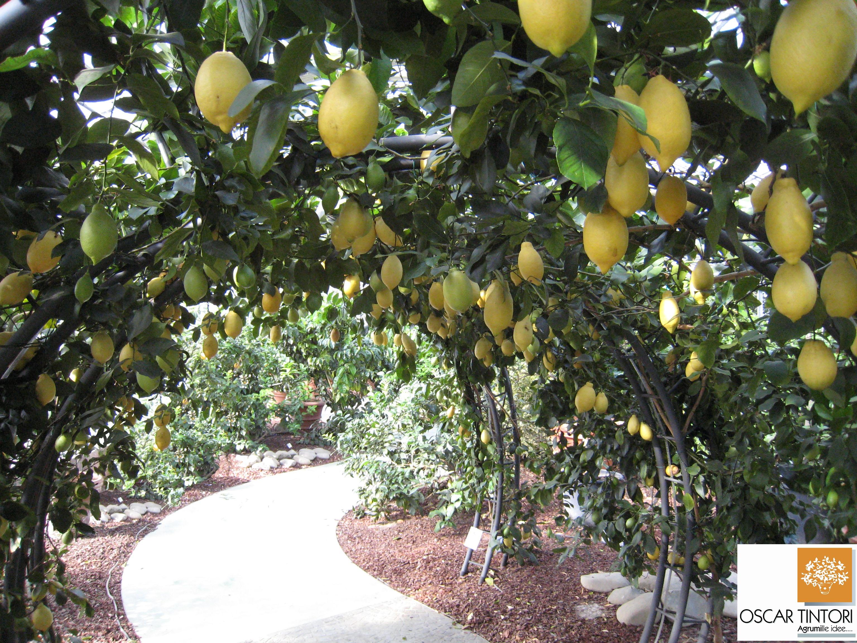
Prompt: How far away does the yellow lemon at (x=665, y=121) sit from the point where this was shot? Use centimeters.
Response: 74.2 centimeters.

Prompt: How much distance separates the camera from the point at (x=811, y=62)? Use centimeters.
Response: I'd estimate 66.8 centimeters.

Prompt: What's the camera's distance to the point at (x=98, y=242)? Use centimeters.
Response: Roughly 106.1 centimeters from the viewpoint.

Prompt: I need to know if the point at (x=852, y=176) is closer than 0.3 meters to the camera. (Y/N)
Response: N

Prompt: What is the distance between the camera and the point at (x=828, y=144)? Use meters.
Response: That's 0.776 meters.

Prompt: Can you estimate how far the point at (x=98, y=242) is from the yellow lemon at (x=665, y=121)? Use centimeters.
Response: It comes to 82.3 centimeters.

